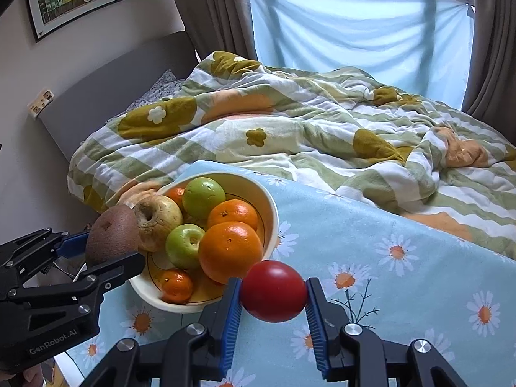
If an ultrasonic sensor beside the lens pinged both, which echo would return first: the red tomato at <274, 291> or the wrinkled brown apple at <157, 214>?
the red tomato
Say someone nudges the kiwi at <114, 232> straight away from the middle of the picture. Would it slide left or right?
left
If a sensor reports each object's distance from the lens in meters, which reading would be lower, the red tomato at <274, 291> or the wrinkled brown apple at <157, 214>?
the red tomato
A person stands in front of the camera, facing it. Which of their hands, right or left, is farther from the kiwi at <114, 232>?
left
If the photo were cut vertically halfway between the wrinkled brown apple at <157, 214> and the red tomato at <274, 291>, would the wrinkled brown apple at <157, 214> be on the right or left piece?
left
